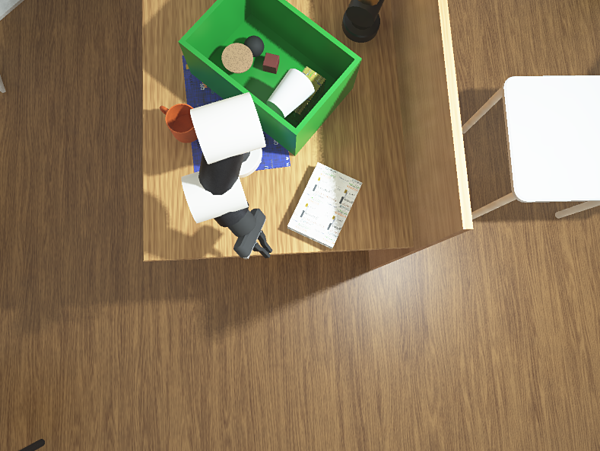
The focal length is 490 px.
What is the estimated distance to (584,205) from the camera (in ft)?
6.195

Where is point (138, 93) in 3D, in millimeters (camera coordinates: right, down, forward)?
(-693, -568, 2128)

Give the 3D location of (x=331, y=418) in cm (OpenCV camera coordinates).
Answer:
(12.2, 75.4, 193.7)

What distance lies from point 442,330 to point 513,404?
0.395m

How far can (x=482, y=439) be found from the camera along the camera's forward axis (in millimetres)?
1940

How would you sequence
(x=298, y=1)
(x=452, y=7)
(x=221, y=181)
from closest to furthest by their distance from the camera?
1. (x=221, y=181)
2. (x=298, y=1)
3. (x=452, y=7)

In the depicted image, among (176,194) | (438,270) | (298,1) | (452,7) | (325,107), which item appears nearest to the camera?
(325,107)

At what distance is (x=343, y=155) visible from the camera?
4.507 feet

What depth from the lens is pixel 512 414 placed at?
1959 mm

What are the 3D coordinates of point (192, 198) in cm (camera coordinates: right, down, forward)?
(-22.2, -5.6, 102.2)

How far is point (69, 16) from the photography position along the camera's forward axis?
217.5 centimetres

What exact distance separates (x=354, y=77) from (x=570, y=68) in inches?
55.80

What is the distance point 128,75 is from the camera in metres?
2.139

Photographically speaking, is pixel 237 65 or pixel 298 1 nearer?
pixel 237 65

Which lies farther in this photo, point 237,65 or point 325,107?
point 237,65

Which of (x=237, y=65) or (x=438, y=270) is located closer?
(x=237, y=65)

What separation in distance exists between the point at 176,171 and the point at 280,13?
1.658 feet

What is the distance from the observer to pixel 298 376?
195.9 centimetres

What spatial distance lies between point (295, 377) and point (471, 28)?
1.703 metres

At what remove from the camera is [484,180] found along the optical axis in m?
2.110

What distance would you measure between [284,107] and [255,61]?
0.842 feet

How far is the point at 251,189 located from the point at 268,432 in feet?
3.497

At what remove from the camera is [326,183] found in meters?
1.323
